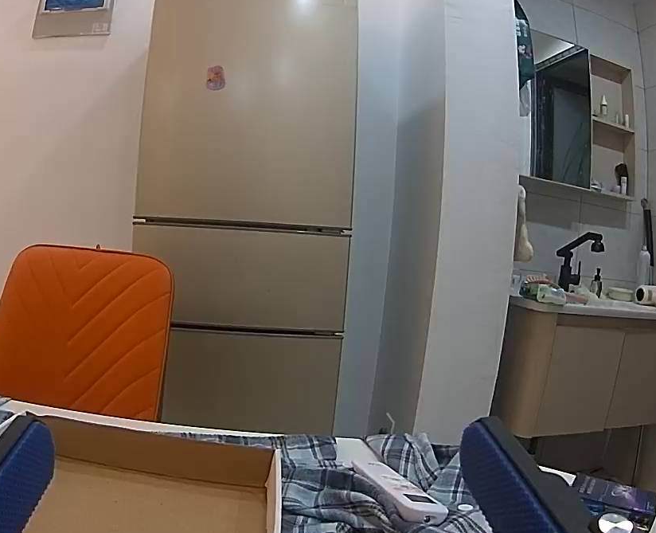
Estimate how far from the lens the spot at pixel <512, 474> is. 8.5 centimetres.
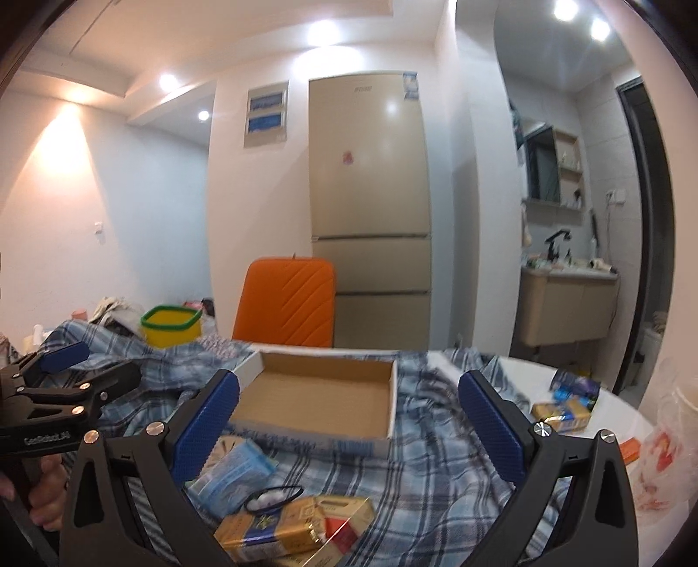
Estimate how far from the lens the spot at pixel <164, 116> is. 183.1 centimetres.
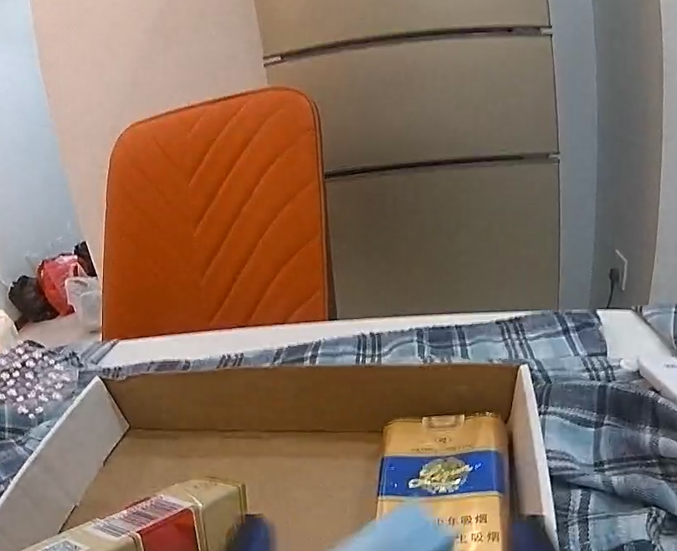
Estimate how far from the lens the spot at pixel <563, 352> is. 30.0 centimetres.
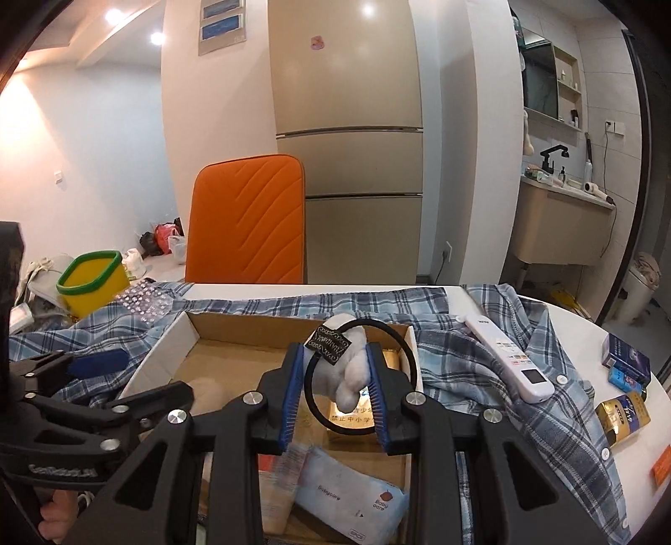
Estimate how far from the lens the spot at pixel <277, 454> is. 6.6 centimetres.
